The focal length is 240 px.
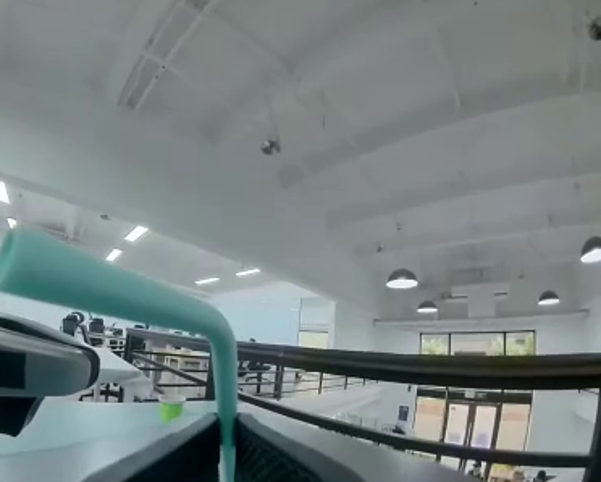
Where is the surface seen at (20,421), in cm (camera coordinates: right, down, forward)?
(-15.9, 10.0, 5.5)

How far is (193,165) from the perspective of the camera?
3014 mm

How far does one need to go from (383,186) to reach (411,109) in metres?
1.518

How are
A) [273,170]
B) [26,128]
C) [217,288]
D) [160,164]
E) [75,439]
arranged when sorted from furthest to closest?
[217,288], [273,170], [160,164], [26,128], [75,439]

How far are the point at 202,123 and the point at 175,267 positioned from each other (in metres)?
3.090

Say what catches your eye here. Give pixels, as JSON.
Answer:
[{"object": "straw", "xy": [223, 392]}]

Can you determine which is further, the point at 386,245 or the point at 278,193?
the point at 386,245

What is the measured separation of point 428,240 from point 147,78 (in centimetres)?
561.2

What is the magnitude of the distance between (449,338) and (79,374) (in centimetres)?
776.0

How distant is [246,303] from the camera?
5.300 metres

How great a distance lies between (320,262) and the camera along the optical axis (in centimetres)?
507.8

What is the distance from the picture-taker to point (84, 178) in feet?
6.212

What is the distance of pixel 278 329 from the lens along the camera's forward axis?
513.5cm

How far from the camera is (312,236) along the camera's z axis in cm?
497.2

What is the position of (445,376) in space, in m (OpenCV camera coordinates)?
(0.382, 0.309, 0.550)

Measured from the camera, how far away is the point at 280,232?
13.782 feet

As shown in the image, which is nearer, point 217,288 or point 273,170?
point 273,170

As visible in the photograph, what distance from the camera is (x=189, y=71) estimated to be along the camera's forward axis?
2351mm
